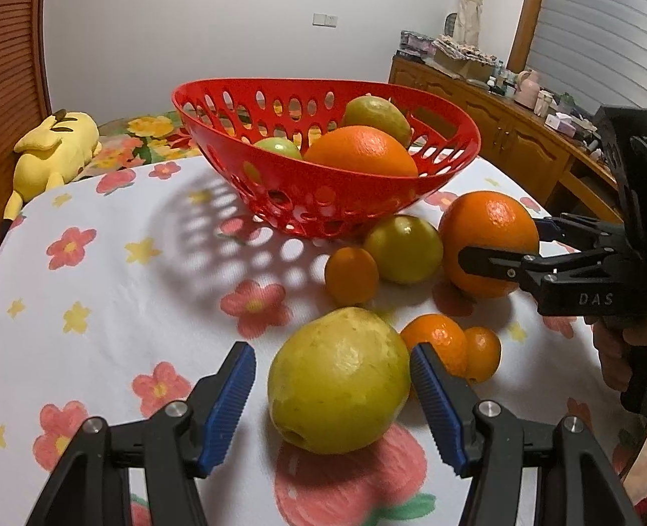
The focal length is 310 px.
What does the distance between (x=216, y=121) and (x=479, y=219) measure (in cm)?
22.7

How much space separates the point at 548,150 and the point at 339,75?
148.6 cm

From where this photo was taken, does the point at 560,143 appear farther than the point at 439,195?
Yes

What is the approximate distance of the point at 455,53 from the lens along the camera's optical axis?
4.336 ft

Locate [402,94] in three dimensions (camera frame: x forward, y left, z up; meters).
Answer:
(0.285, -0.082, 0.180)

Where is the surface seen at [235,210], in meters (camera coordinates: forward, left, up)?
(0.253, 0.076, 0.045)

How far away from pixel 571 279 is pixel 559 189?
1.39 m

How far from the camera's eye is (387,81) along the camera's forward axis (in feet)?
6.66

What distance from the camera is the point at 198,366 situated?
6.02 inches

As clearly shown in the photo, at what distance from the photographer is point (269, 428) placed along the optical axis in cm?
13.5

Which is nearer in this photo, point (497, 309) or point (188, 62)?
point (497, 309)

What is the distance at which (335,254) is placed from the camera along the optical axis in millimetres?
189

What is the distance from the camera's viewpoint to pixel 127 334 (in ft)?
0.52

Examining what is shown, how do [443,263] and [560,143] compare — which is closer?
[443,263]

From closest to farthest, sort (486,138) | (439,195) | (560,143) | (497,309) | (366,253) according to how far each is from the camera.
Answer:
1. (366,253)
2. (497,309)
3. (439,195)
4. (560,143)
5. (486,138)

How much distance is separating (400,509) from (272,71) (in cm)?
215.1

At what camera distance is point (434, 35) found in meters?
1.79

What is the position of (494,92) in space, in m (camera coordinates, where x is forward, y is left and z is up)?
(1.392, -0.987, 1.009)

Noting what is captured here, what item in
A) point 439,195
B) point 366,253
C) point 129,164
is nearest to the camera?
point 366,253

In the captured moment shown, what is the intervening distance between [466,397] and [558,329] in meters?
0.20

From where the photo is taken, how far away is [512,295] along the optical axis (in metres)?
0.22

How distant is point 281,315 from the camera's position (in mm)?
185

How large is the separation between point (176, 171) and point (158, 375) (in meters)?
0.23
